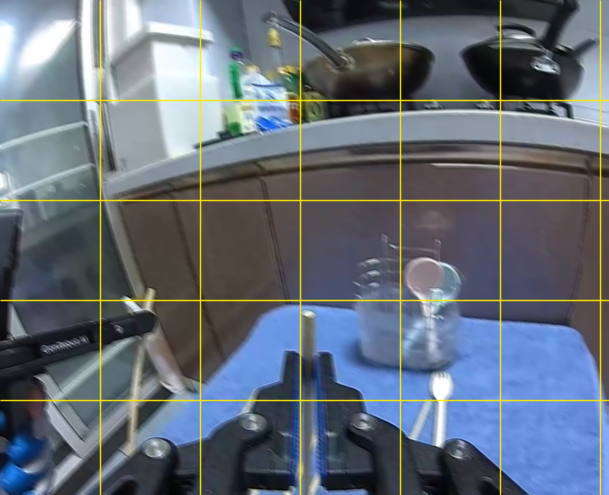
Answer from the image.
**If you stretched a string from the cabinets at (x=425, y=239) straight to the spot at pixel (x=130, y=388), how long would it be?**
Just about 1172 millimeters.

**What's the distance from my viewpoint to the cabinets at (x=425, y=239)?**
I'd estimate 465 millimeters.

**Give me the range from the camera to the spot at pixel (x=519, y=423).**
252 millimeters.

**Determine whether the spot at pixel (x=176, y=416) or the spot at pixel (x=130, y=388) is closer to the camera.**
The spot at pixel (x=176, y=416) sits closer.

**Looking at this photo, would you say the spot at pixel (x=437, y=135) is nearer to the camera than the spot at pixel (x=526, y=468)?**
no

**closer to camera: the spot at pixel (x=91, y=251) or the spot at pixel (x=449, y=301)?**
The closer one is the spot at pixel (x=449, y=301).

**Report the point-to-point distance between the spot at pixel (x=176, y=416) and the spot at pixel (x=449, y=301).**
About 408 millimeters, straight-line.

